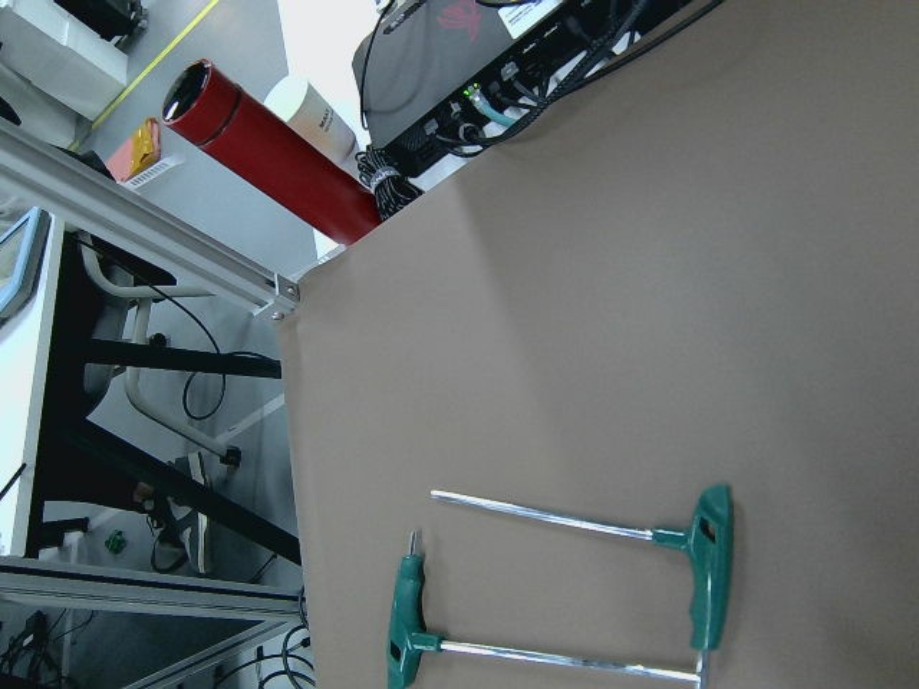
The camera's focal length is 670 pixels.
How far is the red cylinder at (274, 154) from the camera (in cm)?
60.2
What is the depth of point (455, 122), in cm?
62.5
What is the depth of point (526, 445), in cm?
43.3
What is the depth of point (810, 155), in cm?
39.4
